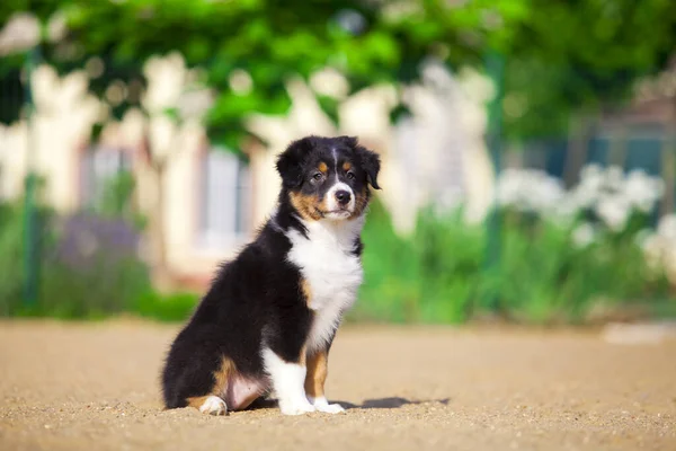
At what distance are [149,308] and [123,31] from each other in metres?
3.39

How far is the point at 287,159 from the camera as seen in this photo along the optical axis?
5.98 meters

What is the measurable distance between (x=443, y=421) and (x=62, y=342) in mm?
6330

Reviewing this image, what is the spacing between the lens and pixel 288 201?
596cm

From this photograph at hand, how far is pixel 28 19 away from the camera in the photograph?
13.5m

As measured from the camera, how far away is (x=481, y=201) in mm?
15070

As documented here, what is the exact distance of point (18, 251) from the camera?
13.1 meters

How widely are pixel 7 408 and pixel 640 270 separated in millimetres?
9158

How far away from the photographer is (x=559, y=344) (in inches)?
447

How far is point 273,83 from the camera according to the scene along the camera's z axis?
40.3 ft

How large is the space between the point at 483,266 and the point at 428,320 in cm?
104

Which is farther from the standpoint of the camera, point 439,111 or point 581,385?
point 439,111

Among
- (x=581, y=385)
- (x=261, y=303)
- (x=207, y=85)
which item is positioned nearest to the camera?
(x=261, y=303)

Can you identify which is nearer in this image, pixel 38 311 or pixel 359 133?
pixel 38 311

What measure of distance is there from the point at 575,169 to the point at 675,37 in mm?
2196

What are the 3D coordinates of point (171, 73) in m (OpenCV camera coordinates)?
(-2.62, -2.39, 16.55)

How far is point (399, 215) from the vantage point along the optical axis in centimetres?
1816

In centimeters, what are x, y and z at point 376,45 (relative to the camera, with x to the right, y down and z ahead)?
(46, -212, 1236)

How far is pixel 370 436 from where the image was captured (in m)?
4.75

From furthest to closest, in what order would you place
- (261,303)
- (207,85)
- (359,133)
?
(359,133) → (207,85) → (261,303)

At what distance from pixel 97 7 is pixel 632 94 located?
791 cm

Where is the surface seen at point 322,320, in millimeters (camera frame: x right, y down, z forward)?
(-83, 522, 5750)

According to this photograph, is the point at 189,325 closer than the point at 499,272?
Yes
